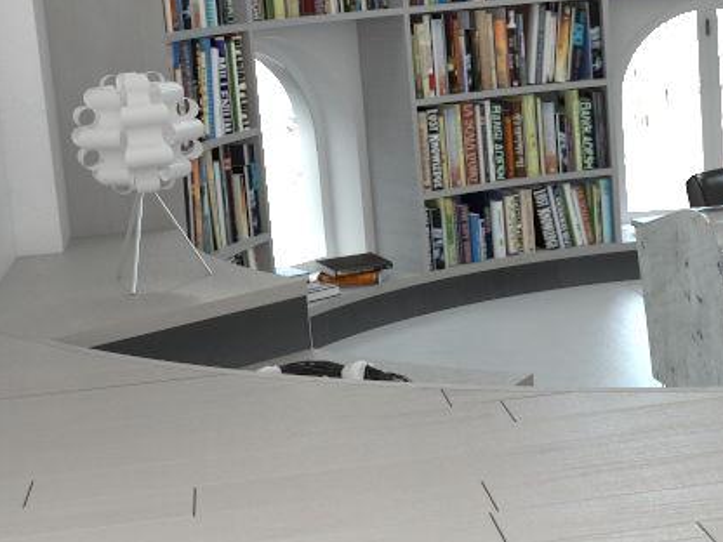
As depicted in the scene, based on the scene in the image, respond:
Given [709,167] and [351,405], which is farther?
[709,167]

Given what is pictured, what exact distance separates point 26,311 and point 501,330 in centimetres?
274

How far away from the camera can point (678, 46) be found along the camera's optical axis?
104ft

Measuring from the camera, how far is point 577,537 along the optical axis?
1.92 m

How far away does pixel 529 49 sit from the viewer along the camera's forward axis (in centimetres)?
663

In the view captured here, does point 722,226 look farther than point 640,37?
No

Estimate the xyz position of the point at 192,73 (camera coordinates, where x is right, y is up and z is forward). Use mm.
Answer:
(-570, 667, 5247)

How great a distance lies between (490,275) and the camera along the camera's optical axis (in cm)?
663

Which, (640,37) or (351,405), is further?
(640,37)

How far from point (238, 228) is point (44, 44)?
129 centimetres

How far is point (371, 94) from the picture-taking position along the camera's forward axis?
6.55 metres

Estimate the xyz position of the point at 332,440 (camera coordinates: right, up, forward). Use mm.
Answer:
(-44, -265, 2428)

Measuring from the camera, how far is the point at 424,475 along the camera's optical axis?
2.22 m

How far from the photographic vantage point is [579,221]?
6772 mm

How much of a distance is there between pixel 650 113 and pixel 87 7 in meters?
28.0

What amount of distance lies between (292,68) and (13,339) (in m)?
3.35

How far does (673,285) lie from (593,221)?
208 centimetres

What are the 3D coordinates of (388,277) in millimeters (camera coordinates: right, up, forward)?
(115, -25, 6460)

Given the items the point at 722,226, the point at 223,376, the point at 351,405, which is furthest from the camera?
the point at 722,226

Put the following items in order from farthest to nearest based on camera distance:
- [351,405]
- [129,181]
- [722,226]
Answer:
[722,226]
[129,181]
[351,405]

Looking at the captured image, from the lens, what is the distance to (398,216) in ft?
21.5

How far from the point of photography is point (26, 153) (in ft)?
14.6

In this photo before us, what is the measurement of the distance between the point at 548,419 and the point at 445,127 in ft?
13.6
